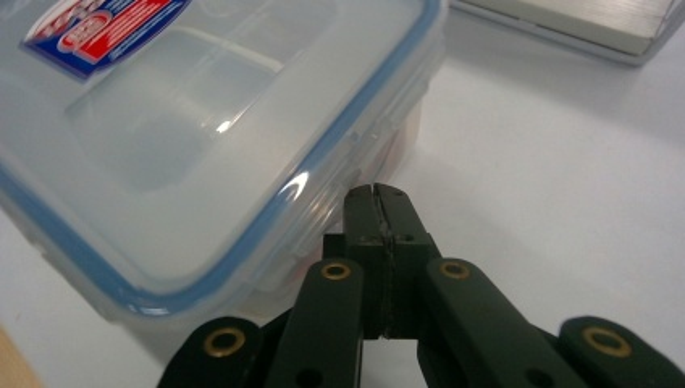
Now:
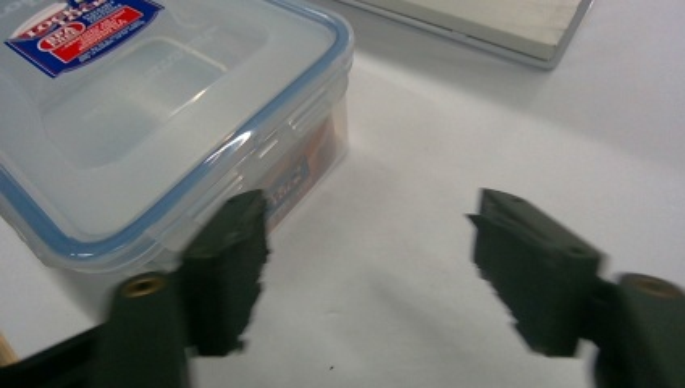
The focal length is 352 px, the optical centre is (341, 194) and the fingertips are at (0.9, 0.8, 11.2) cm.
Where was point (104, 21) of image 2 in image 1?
[132, 8]
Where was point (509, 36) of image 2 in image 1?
[592, 26]
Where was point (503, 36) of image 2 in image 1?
[584, 26]
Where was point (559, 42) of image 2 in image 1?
[658, 35]
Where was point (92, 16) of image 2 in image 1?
[117, 4]
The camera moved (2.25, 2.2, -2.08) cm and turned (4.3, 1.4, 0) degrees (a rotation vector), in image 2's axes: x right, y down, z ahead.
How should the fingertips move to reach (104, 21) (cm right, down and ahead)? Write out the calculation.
In image 1: (132, 8)
Lens distortion: small
With the camera's turn undone = (132, 8) rotated by (-4.3, -1.4, 0) degrees = (128, 38)
Shift in x = 128 - 104 = 24 px
Pixels from centre = 128 - 341 = -213 px
Depth = (focal length * move right - pixels from centre * move ahead) / shift = (352 * 2.25 - (-213) * (-2.08)) / 24 = (792 - 443.04) / 24 = 348.96 / 24 = 14.5 cm
Right of the camera ~ -9.9 cm
Down from the camera ~ -7.2 cm
From the fingertips = (right, down, depth) - fingertips = (-9.9, -7.2, 14.5) - (0.9, 0.8, 11.2) = (-10.8, -8.0, 3.3) cm
Would the fingertips close on that exact spot? no
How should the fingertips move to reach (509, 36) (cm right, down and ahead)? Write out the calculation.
In image 1: (592, 26)
Lens distortion: small
With the camera's turn undone = (592, 26) rotated by (-4.3, -1.4, 0) degrees = (572, 60)
Shift in x = 572 - 509 = 63 px
Pixels from centre = 572 - 341 = 231 px
Depth = (focal length * move right - pixels from centre * move ahead) / shift = (352 * 2.25 - 231 * (-2.08)) / 63 = (792 - (-480.48)) / 63 = 1272.48 / 63 = 20.2 cm
Right of the camera ~ 9.8 cm
Down from the camera ~ -9.2 cm
From the fingertips = (right, down, depth) - fingertips = (9.8, -9.2, 20.2) - (0.9, 0.8, 11.2) = (8.9, -10.0, 9.0) cm
Would the fingertips close on that exact spot? no
